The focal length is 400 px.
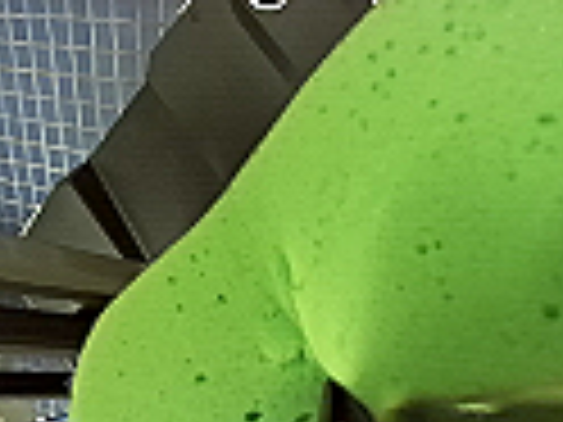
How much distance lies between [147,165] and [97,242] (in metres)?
0.129

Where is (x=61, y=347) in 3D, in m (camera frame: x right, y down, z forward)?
(-0.156, 0.097, 0.283)

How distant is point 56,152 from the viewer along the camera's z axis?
890 mm

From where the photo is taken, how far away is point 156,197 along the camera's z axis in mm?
490

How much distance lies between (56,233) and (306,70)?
41.2 cm

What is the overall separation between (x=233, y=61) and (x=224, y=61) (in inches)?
0.41

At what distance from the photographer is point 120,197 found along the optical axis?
0.529 meters

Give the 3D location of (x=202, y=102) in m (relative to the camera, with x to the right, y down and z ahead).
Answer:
(-0.082, -0.113, 0.415)

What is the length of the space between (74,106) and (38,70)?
0.106 metres

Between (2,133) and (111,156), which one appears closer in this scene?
(111,156)

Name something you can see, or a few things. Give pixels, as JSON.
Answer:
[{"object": "sponge", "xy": [469, 197]}]

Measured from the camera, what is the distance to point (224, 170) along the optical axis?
421mm

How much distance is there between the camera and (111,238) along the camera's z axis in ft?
1.734

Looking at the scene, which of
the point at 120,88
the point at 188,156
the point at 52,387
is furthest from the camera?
the point at 120,88

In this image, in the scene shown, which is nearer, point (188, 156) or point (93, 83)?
point (188, 156)

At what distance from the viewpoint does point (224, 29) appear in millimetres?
385

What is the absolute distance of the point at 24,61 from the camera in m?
0.838

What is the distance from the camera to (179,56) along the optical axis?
0.417 meters
